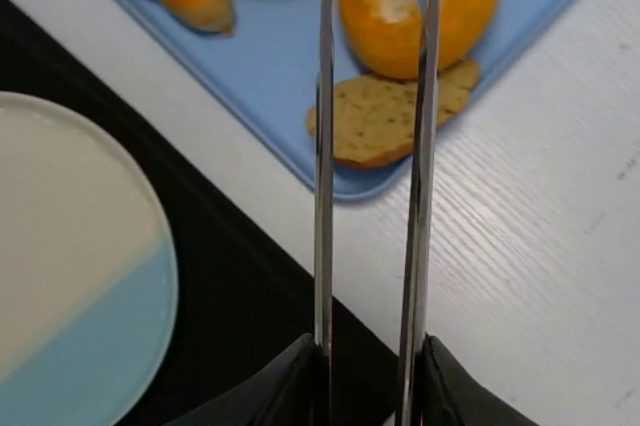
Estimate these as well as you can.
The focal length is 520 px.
(1) Which way must you shift to be aligned with the bagel at (417, 16): left or right?
Solution: right
(2) How far must the end effector move forward until its tips are level with the slice at (379, 120) (m)?
Solution: 0.159 m forward.
(3) Please tell me the depth of the bagel at (417, 16) as seen from the camera. Measure in m.
Solution: About 0.259 m.
